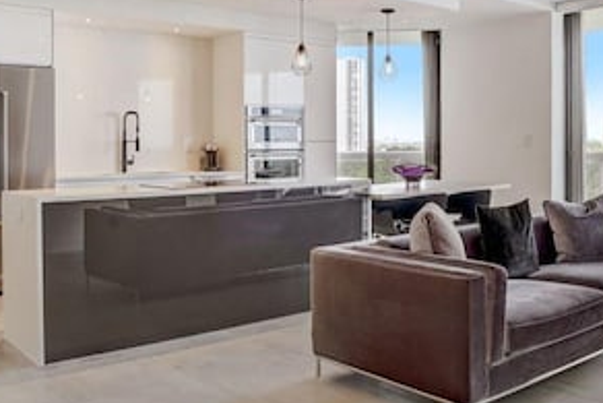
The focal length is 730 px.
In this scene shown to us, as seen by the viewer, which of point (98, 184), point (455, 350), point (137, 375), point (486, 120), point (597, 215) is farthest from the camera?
point (486, 120)

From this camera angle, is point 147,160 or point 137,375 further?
point 147,160

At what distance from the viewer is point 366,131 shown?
8624mm

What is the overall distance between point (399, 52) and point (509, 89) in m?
1.54

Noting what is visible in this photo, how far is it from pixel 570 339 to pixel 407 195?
206 cm

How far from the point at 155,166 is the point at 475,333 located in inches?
190

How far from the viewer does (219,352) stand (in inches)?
169

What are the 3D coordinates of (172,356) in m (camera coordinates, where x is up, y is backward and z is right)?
(-0.89, -4.26, -0.73)

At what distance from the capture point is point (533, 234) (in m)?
4.58

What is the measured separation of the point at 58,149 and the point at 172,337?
2877 millimetres

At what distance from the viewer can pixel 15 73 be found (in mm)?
5832

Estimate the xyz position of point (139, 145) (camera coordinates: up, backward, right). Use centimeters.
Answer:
(54, -712, -156)

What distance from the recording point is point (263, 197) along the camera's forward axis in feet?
15.7

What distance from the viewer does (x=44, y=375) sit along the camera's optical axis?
12.9ft

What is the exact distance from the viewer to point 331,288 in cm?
369

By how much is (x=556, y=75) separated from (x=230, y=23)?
3367 millimetres

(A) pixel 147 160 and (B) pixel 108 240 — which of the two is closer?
(B) pixel 108 240

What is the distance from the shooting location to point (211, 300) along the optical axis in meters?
4.68

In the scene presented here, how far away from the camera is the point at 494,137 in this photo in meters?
7.90

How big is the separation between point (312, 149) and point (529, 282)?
3983 mm

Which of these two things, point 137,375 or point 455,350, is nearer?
point 455,350

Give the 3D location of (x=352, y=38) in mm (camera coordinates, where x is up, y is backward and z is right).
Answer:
(1927, -8544, 605)

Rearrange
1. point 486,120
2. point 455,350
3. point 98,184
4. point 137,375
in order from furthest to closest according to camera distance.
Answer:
point 486,120, point 98,184, point 137,375, point 455,350
